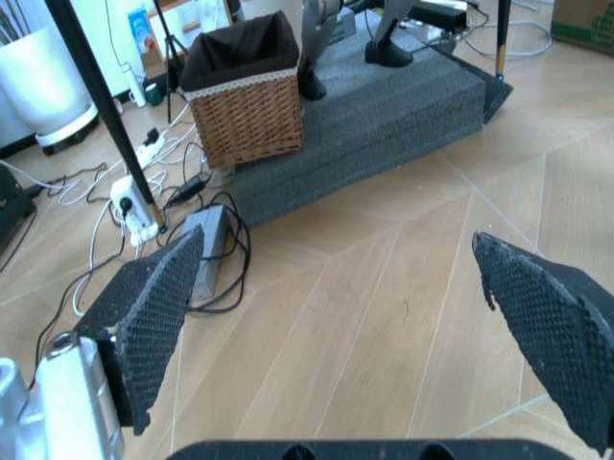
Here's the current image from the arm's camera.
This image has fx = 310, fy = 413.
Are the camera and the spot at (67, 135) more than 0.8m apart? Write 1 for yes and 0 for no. 1
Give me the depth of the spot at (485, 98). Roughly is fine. Roughly 93cm.
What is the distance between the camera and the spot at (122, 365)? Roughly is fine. Estimated at 7cm.
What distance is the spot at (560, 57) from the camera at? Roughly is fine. Roughly 106cm.
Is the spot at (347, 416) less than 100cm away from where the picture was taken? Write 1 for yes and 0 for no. 1
